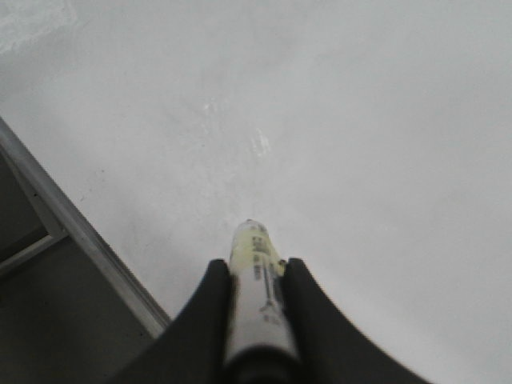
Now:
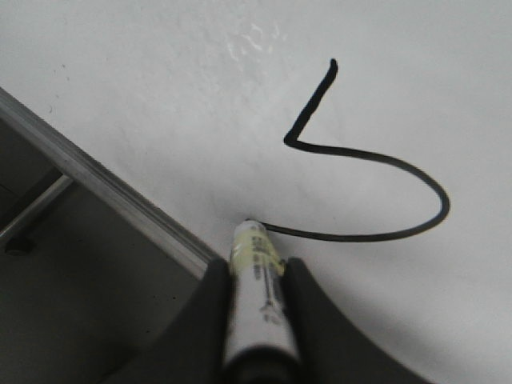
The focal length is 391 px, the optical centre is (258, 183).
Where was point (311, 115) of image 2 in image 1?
hidden
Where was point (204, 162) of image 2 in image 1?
[187, 260]
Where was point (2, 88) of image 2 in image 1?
[47, 174]
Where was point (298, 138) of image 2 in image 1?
hidden
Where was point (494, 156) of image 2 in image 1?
[368, 295]
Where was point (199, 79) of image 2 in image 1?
[196, 204]
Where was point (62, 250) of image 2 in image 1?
[25, 309]
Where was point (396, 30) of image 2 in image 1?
[320, 206]
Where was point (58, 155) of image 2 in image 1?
[77, 233]
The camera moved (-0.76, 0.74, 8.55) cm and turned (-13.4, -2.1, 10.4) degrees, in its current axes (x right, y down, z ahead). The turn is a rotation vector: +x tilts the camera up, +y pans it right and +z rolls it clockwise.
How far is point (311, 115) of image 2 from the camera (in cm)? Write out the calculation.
Same point in image 1: hidden, so can't triangulate
Estimated depth ≈ 16.7 cm
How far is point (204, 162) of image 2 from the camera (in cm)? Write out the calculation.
Same point in image 1: (187, 260)
Lens distortion: small
Without the rotation = (187, 260) rotated by (13.4, 2.1, -10.4) degrees = (210, 178)
Shift in y = 178 - 162 = 16 px
Pixels from centre = 178 - 183 = -5 px
Depth = (focal length * move down - pixels from centre * move ahead) / shift = (391 * 0.74 - (-5) * 8.55) / 16 = (289.34 - (-42.75)) / 16 = 332.09 / 16 = 20.8 cm
